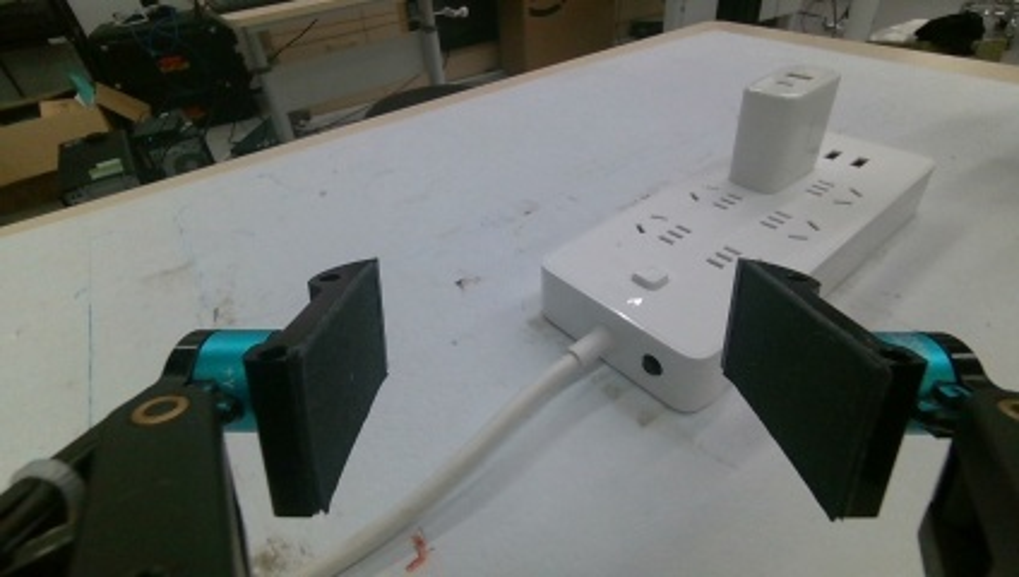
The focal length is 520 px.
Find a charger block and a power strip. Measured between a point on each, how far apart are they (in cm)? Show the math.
Charger block: at (784, 128), depth ~ 24.0 cm
Power strip: at (746, 227), depth ~ 23.7 cm
Difference in the image plane ~ 5.0 cm
Depth difference = 24.0 - 23.7 = 0.3 cm
Total distance = sqrt(difference in the image plane**2 + depth difference**2) = sqrt(5.0**2 + 0.3**2) = 5.0 cm
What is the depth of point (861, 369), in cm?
6.9
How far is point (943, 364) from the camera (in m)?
0.075
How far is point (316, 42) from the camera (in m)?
2.045
